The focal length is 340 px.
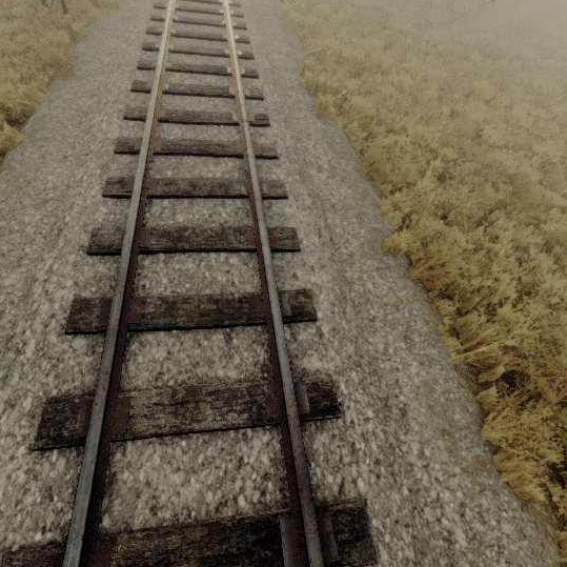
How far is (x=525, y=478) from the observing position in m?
3.28

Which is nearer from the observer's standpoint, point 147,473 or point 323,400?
point 147,473

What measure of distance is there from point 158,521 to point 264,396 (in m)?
1.18

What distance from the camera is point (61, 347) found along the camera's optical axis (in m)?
3.10

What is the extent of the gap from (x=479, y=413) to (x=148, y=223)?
4.35 meters

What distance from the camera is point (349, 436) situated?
3075 millimetres

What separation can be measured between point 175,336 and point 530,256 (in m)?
5.52

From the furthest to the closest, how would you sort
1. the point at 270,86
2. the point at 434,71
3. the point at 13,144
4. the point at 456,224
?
the point at 434,71 > the point at 270,86 > the point at 456,224 > the point at 13,144

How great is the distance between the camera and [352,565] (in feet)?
8.28

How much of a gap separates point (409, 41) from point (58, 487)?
13316 mm

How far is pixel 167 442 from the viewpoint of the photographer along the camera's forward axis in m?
2.81

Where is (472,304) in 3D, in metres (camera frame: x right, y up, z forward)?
(2.67, -0.28, 4.92)

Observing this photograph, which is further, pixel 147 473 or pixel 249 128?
pixel 249 128

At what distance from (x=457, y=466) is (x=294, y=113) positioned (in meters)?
6.33

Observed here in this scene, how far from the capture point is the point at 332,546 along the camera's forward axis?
8.39 feet

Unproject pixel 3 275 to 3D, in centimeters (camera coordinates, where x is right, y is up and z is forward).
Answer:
(-309, 10, 358)

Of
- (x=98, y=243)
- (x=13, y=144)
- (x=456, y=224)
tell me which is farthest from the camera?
(x=456, y=224)

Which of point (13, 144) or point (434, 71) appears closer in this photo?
point (13, 144)

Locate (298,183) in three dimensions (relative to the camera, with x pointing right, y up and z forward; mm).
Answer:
(216, 1548, 5109)

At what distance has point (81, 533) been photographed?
7.29ft

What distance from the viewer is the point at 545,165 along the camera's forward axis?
801 cm

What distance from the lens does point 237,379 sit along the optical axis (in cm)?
320

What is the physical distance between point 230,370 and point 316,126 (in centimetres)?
521
